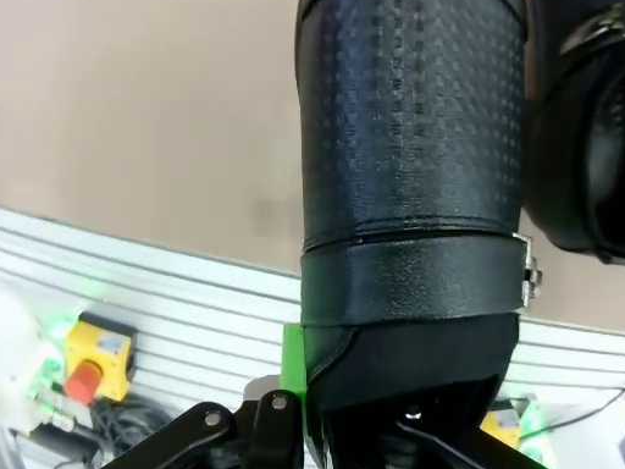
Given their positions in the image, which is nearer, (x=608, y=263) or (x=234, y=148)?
(x=608, y=263)

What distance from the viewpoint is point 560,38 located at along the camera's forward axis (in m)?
0.194

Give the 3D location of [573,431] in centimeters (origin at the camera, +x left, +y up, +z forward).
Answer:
(-35.7, -27.2, 49.5)

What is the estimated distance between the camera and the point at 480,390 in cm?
10.2

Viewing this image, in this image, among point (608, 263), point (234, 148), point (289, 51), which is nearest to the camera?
point (608, 263)

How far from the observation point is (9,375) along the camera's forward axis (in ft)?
1.382

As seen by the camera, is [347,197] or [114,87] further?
[114,87]

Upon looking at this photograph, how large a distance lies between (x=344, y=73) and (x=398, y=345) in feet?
0.215

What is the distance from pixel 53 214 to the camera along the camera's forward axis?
0.967 feet

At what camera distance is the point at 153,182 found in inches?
11.11

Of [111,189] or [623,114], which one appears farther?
[111,189]

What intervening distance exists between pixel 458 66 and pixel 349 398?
0.084 metres

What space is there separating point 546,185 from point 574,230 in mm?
31

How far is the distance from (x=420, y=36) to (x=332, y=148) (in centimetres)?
3.5

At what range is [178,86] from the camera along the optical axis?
25.6 cm

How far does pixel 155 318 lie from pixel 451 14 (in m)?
0.481

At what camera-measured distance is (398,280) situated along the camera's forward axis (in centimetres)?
9.9

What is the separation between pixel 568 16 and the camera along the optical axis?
186 millimetres

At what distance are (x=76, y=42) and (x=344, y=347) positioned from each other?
0.265 m

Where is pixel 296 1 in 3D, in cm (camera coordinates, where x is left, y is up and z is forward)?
(0.9, 13.5, 23.4)

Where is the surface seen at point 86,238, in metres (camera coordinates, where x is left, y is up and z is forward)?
(0.256, -0.006, 0.459)

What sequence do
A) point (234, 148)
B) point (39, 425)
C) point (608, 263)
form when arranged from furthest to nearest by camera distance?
point (39, 425) > point (234, 148) > point (608, 263)

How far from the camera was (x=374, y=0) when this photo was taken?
0.315 feet
